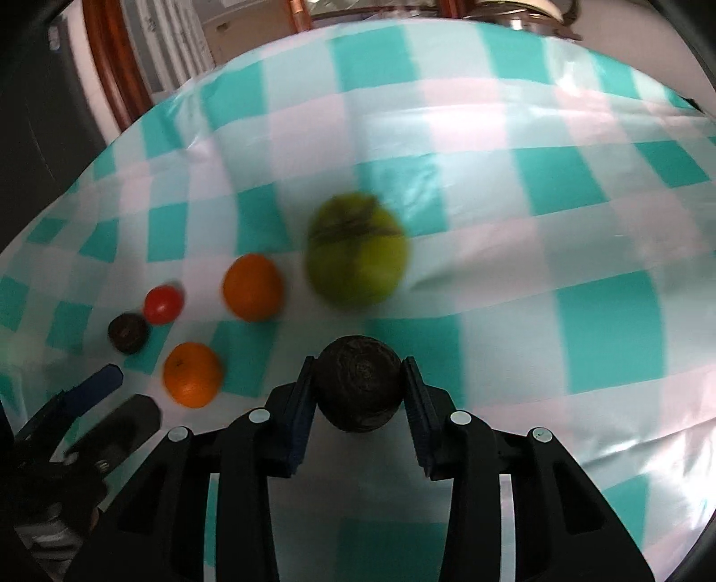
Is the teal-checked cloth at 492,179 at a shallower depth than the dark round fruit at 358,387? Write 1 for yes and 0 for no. 0
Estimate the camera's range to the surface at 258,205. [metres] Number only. 0.188
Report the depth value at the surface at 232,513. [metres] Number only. 0.041
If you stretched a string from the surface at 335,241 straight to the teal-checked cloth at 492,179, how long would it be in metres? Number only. 0.112
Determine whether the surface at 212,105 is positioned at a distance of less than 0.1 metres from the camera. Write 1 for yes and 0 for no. 0
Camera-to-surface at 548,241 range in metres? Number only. 0.123
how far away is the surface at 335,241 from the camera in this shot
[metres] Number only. 0.131
